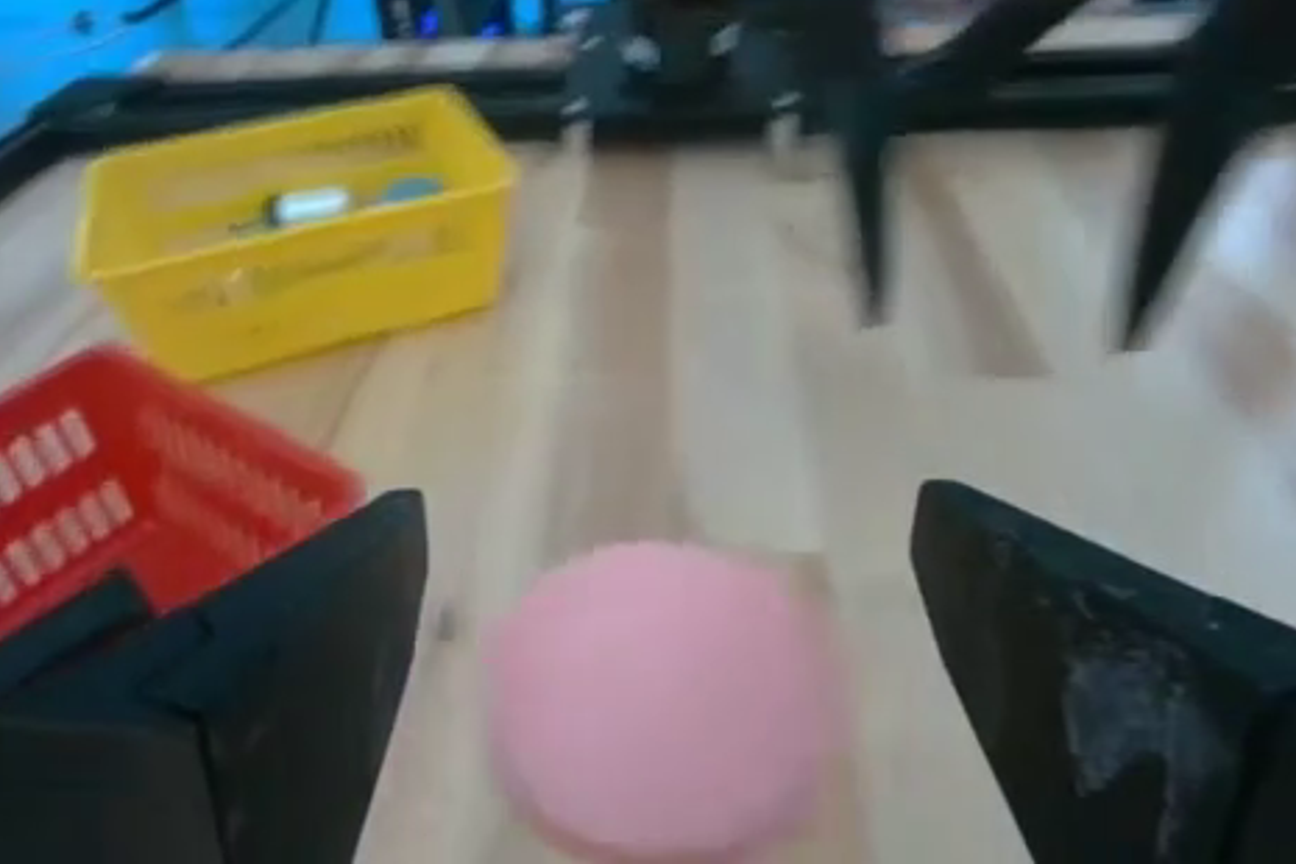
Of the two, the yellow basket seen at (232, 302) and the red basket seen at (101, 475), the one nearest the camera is the red basket.
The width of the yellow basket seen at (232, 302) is 14.4cm.
